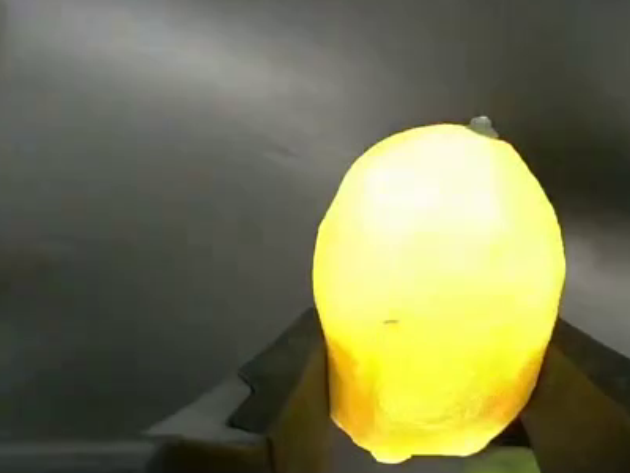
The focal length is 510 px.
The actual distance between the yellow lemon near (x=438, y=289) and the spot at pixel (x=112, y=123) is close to 20 centimeters.
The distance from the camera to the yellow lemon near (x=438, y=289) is 8 centimeters.
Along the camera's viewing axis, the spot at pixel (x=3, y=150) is 27 centimeters out.
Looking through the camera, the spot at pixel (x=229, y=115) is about 21 centimeters away.
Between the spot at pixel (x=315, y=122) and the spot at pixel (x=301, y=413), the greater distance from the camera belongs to the spot at pixel (x=315, y=122).
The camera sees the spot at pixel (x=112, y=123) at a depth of 24 centimeters.
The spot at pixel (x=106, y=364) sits 28 centimeters from the camera.
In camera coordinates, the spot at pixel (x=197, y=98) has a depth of 21 centimeters.
